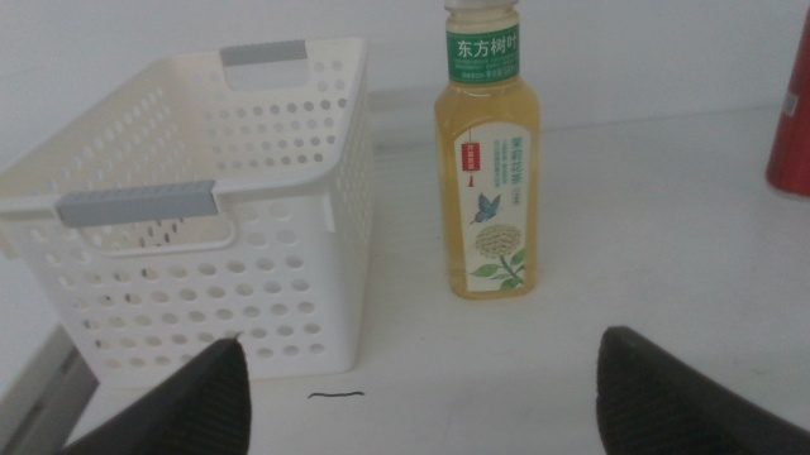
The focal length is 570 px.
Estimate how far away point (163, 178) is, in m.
0.452
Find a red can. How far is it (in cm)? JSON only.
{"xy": [789, 164], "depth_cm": 43.8}
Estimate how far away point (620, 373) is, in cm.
10.6
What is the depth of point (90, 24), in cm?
54.4
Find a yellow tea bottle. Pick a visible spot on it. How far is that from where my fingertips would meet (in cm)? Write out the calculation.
Where the fingertips would meet: pixel (429, 368), depth ~ 11.9 cm
Yellow tea bottle: pixel (487, 106), depth ~ 31.7 cm
Forward = object depth - fingertip depth = 31.7 - 11.9 = 19.8 cm
Right of the fingertips ~ 3.9 cm
Down from the fingertips ~ -9.7 cm
Distance = sqrt(forward**2 + right**2 + down**2) = sqrt(19.8**2 + 3.9**2 + (-9.7)**2) = 22.4 cm
